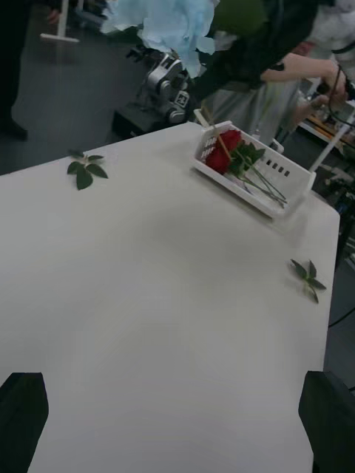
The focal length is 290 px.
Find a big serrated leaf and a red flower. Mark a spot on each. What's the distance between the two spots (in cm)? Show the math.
Big serrated leaf: pixel (95, 170), depth ≈ 71.5 cm
Red flower: pixel (218, 160), depth ≈ 91.4 cm
Offset in the image plane ≈ 34.1 cm
Depth offset = 91.4 − 71.5 = 19.9 cm
Straight-line distance = √(offset in the image plane² + depth offset²) = √(34.1² + 19.9²) = 39.5 cm
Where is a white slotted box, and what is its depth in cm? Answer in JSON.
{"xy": [295, 182], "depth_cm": 102.2}
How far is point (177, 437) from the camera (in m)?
0.37
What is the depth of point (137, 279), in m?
0.53
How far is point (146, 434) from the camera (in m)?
0.36
